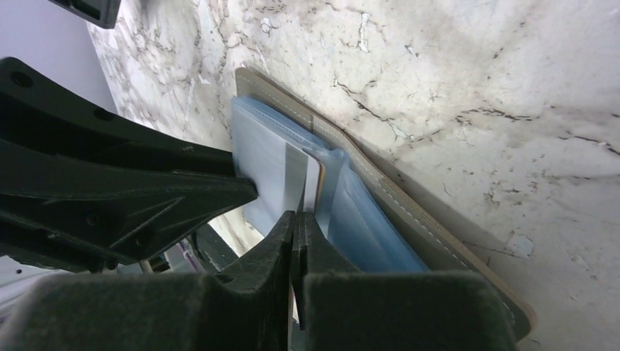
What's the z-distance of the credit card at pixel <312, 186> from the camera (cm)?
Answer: 13.8 centimetres
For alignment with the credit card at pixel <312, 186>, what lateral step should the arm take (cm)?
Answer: 0.7 centimetres to the right
